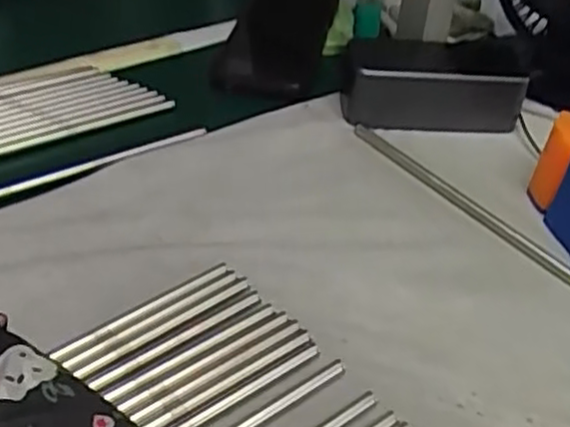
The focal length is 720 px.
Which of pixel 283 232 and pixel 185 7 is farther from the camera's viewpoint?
pixel 185 7

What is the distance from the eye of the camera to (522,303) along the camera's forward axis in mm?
412

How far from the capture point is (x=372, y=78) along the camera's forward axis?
522 millimetres

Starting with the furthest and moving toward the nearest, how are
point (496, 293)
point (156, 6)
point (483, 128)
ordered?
point (156, 6), point (483, 128), point (496, 293)

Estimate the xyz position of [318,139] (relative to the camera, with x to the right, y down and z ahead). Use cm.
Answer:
(2.5, -5.4, 51.7)

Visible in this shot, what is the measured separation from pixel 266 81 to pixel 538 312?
0.282 m

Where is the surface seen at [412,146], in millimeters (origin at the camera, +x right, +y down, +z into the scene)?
(101, -53, 564)

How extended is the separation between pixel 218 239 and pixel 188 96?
0.541 ft

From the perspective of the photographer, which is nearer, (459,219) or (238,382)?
(238,382)

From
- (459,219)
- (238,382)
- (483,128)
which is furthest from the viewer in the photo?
(483,128)

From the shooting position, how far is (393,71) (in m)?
0.526

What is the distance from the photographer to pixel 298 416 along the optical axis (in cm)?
33.6

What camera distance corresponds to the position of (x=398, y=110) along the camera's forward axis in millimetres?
542

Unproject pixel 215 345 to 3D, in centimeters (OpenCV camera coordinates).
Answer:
(-3.5, 6.6, 36.1)

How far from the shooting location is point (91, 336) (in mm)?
358

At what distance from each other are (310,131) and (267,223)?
10.7 cm

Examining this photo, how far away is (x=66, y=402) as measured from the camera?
0.223 m

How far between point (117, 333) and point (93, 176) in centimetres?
13.6

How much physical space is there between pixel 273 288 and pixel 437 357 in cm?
9.6

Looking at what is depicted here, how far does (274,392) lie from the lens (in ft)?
1.131

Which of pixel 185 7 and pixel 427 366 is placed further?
pixel 185 7

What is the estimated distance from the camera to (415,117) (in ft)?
1.801

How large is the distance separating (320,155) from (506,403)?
218mm
